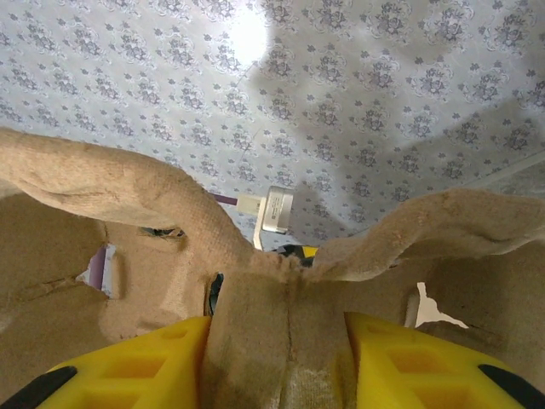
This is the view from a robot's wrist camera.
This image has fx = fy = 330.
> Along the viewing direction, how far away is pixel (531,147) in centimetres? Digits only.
60.6
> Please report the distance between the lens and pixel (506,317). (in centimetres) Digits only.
10.6
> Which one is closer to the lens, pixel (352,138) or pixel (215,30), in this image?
pixel (215,30)
